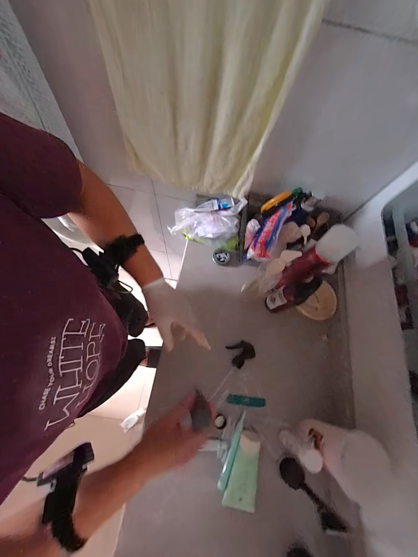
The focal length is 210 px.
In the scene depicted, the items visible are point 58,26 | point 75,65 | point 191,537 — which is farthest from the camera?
point 191,537

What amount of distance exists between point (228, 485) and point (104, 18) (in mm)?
899

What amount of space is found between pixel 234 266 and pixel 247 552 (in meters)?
0.61

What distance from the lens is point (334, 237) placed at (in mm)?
368

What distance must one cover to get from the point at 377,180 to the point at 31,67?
69.9 cm

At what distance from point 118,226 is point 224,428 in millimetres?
474

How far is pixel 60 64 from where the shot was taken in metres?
0.40

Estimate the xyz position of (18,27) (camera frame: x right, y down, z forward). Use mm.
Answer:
(-275, -362, 296)

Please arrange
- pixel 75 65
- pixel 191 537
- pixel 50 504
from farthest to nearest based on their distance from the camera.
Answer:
pixel 191 537 → pixel 75 65 → pixel 50 504

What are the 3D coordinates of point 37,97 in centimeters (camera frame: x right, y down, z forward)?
(-30.7, -32.4, 36.7)

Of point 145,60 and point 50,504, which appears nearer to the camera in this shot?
point 50,504

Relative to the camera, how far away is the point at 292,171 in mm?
525

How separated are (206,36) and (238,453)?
2.600 ft

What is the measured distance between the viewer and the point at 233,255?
0.59 meters

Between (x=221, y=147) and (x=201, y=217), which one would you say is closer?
(x=221, y=147)

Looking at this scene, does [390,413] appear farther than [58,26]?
Yes

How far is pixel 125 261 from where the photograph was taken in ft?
1.25

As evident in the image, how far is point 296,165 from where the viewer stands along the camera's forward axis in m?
0.51

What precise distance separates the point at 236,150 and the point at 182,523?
825mm

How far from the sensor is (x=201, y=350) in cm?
52.0

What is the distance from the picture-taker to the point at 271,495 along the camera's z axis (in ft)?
1.58

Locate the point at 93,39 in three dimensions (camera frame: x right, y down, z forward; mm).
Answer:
(-194, -401, 345)

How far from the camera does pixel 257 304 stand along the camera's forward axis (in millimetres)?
556
